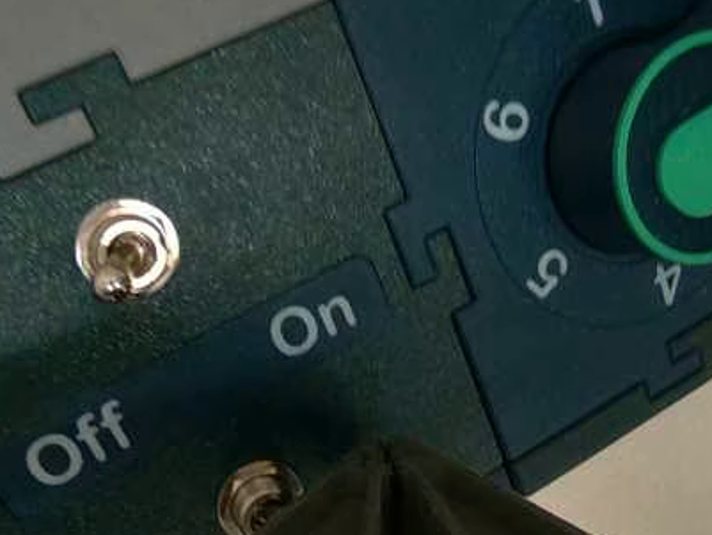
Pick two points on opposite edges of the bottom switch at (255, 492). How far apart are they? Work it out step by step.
True span ≈ 1.7 cm
Endpoints: (218, 523), (290, 465)
Span in the image = √((290 - 218)² + (523 - 465)²) = 92 px
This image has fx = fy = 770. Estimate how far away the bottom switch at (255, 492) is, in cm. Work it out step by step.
Depth = focal length × true span / span in the image = 770 × 1.7 / 92 = 14.2 cm
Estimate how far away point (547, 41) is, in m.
0.146
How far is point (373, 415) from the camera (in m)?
0.152
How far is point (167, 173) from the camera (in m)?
0.128
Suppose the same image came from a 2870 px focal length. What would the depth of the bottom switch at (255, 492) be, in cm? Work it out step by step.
Depth = focal length × true span / span in the image = 2870 × 1.7 / 92 = 53.0 cm
